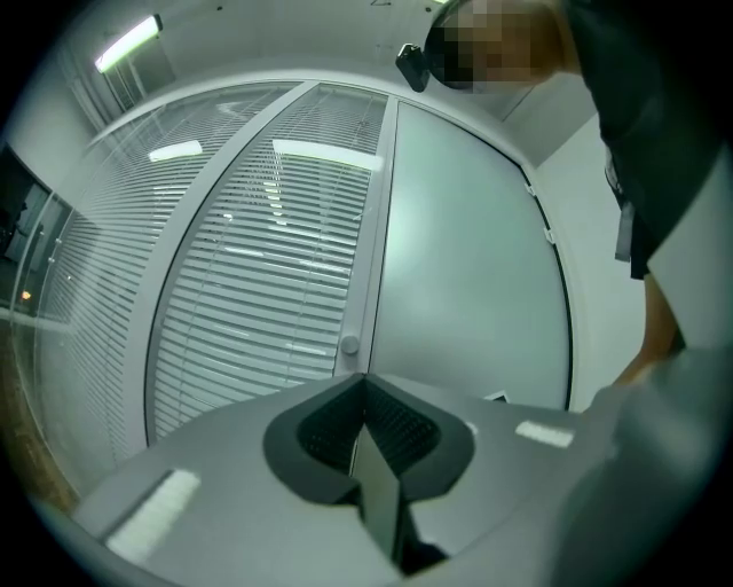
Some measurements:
Comparing how far the knob located at (x=349, y=344) and the door located at (x=470, y=252) are from the camera, the nearer is the knob.
From the viewpoint, the spot at pixel (x=518, y=347) is farther than the spot at pixel (x=322, y=307) by approximately 6.4 cm.
The spot at pixel (x=518, y=240) is at a depth of 46.7 cm.
Of the spot at pixel (x=317, y=135) and the spot at pixel (x=296, y=341), the more remote from the camera is the spot at pixel (x=317, y=135).
